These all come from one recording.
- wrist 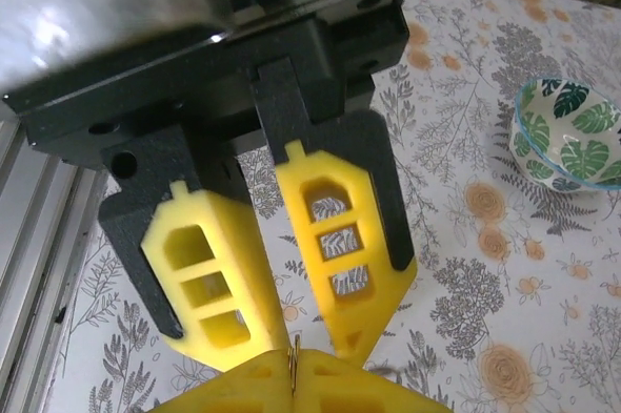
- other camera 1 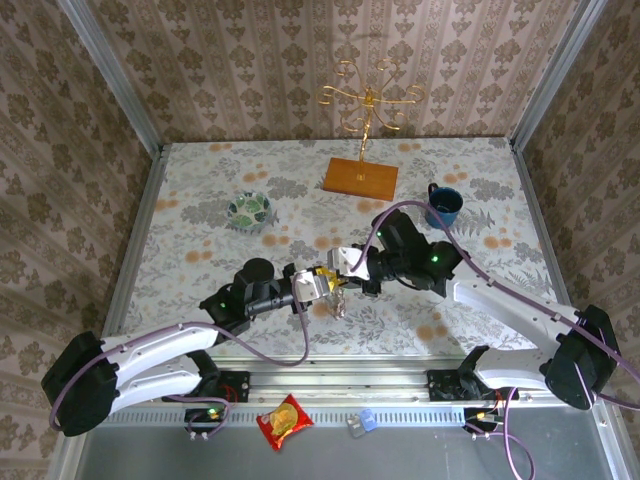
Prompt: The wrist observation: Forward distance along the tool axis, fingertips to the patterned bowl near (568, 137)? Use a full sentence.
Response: The remaining forward travel before the fingers are even with the patterned bowl near (568, 137) is 0.326m.

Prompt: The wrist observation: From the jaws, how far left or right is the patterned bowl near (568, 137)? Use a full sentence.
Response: Seen from the wrist camera, the patterned bowl near (568, 137) is offset from the fingertips by 0.281m to the right.

